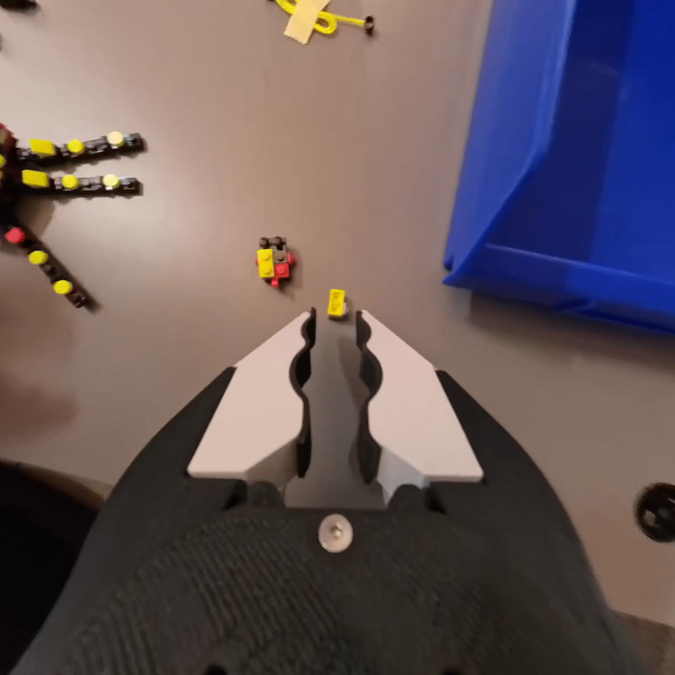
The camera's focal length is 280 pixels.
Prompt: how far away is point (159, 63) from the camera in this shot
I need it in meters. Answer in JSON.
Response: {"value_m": 0.180}

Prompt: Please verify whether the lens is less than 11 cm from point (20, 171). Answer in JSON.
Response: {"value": false}

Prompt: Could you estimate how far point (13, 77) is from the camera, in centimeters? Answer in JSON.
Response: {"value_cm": 17.9}

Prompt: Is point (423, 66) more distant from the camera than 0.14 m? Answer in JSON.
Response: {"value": true}

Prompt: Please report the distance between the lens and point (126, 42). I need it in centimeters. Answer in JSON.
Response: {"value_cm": 18.0}

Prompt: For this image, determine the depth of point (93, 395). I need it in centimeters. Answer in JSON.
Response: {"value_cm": 17.1}

